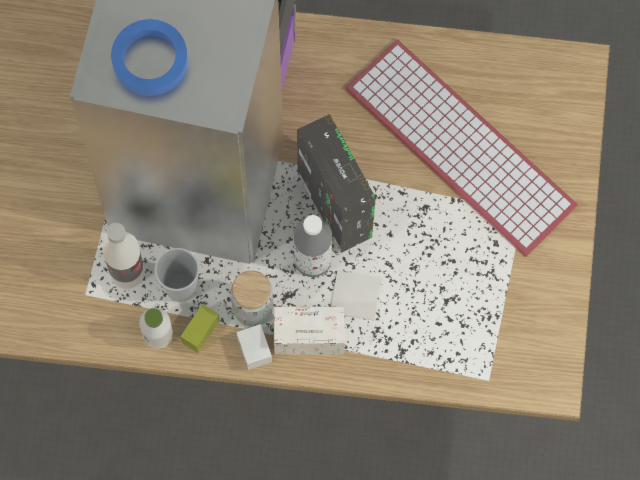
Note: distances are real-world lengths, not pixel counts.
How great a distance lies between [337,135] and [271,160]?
0.486 feet

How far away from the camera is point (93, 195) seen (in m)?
3.855

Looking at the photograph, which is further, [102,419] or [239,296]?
[102,419]

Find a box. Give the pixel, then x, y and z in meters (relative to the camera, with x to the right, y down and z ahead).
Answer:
(335,183), at (0.025, -0.092, 3.627)

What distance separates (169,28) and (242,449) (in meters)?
1.517

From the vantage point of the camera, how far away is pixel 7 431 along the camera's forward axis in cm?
455.5

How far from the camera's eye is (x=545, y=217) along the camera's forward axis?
12.557 ft

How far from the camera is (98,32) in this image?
3241mm

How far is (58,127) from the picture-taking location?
3.892 meters

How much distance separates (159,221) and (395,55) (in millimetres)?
541

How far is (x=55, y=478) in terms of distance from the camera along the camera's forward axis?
4.526m

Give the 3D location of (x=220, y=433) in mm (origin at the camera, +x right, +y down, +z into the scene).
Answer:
(-203, 395, 4555)

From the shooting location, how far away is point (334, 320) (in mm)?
3713

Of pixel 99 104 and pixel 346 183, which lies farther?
pixel 346 183

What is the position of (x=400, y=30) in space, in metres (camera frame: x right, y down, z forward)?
(0.142, -0.370, 3.947)

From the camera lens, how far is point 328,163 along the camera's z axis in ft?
11.931

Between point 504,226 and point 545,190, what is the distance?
9.7 centimetres

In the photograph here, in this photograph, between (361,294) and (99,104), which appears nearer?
(99,104)
